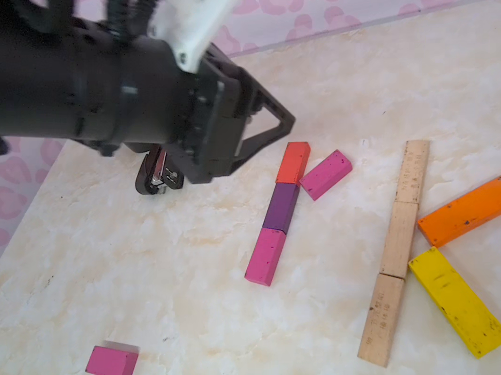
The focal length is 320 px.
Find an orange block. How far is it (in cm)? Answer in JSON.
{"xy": [470, 211], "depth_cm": 30.4}
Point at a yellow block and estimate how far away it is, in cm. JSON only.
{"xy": [458, 303], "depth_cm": 27.3}
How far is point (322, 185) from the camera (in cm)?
38.0
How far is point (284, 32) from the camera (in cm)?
57.3
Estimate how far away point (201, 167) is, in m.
0.195
